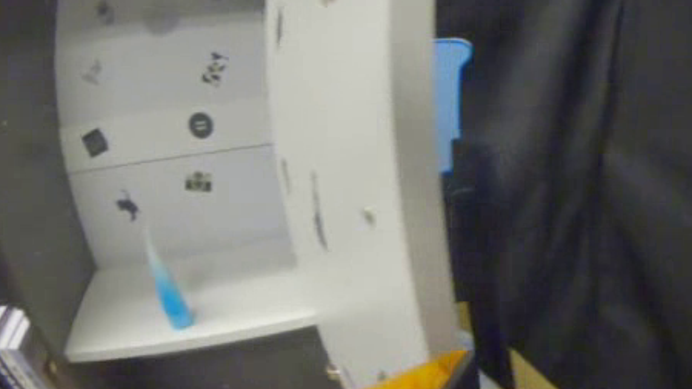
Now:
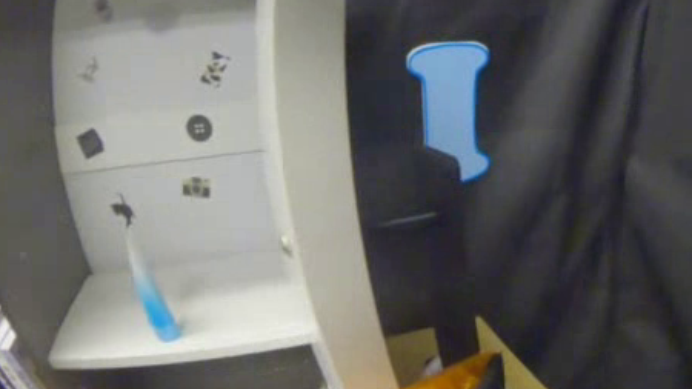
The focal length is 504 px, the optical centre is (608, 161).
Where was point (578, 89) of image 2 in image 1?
[558, 83]
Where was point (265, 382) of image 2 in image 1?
[269, 366]
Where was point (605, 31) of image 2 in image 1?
[583, 27]
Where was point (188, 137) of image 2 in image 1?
[190, 134]
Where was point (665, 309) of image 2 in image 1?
[644, 294]
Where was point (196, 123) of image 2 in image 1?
[197, 121]
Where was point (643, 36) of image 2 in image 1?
[620, 31]
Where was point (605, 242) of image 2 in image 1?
[585, 230]
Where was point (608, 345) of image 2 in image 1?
[590, 330]
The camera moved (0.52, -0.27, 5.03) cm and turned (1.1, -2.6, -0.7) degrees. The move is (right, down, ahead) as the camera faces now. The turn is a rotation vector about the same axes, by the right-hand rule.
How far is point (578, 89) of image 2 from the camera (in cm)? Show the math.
Same point in image 1: (558, 83)
Lens distortion: too large to triangulate
Estimated depth ≈ 115.5 cm
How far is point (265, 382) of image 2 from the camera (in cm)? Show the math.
Same point in image 1: (269, 366)
Lens distortion: too large to triangulate
Estimated depth ≈ 53.8 cm
